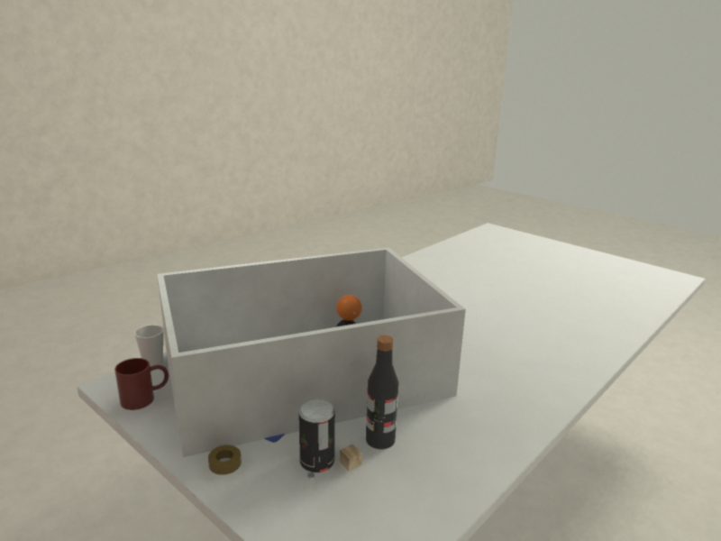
[request] I'd like the distance from the camera to the bottle seen at 382,398. [metres] Roughly is fine. Leave out the unit.
[reply] 1.1
[request] What distance separates the point at 254,334 from the camera? [metres] Roughly is fine. Leave out the unit.
[reply] 1.5
[request] please estimate depth for the point at 547,463
[metres] Roughly is fine. Leave out the unit.
[reply] 2.1
[request] Which one is closer to the lens, the cube seen at 351,457 or the point at 82,426, in this image?
[reply] cube seen at 351,457
